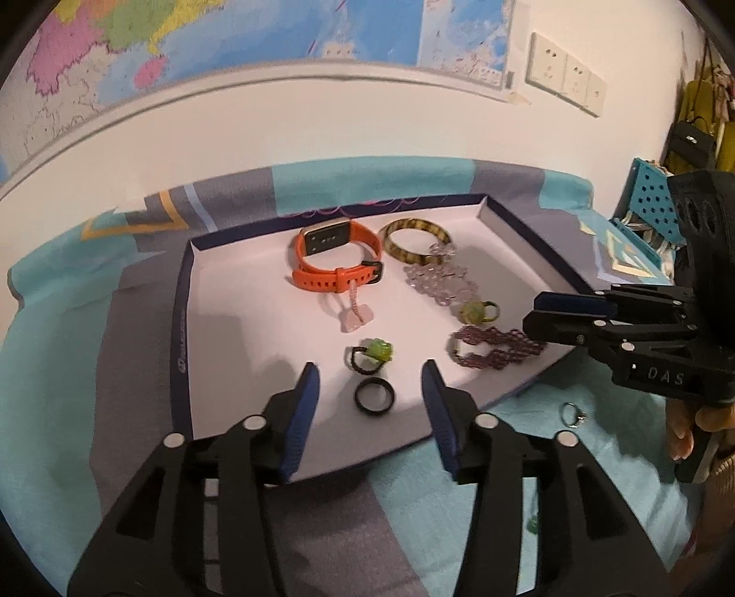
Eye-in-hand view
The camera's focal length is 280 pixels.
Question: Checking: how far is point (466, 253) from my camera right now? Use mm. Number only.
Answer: 246

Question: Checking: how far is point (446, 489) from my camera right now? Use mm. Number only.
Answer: 114

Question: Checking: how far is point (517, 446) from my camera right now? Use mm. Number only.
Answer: 60

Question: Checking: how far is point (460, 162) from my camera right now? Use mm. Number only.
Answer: 326

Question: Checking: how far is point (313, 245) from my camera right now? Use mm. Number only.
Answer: 218

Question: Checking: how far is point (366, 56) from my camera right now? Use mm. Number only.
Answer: 210

